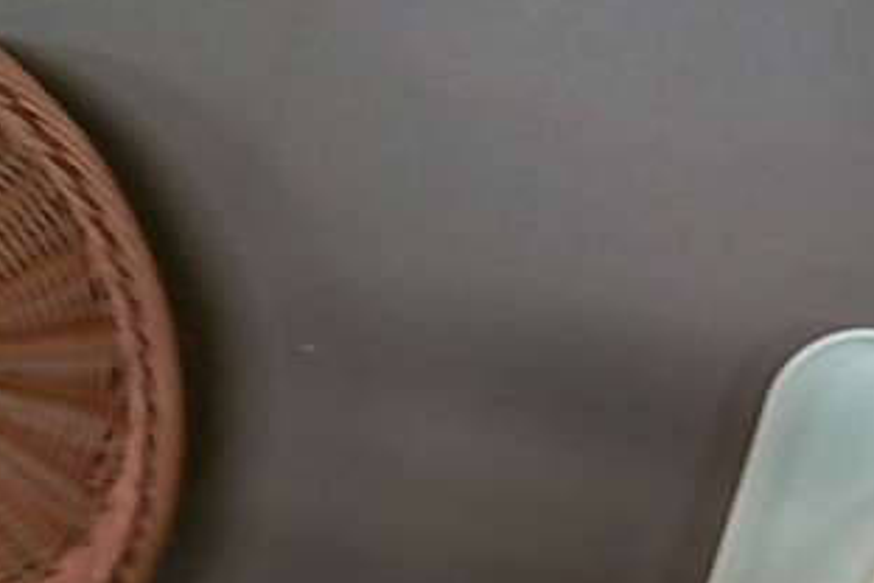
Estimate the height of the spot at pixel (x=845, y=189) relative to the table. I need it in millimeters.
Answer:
Measured up from the table, the spot at pixel (x=845, y=189) is at 0 millimetres.
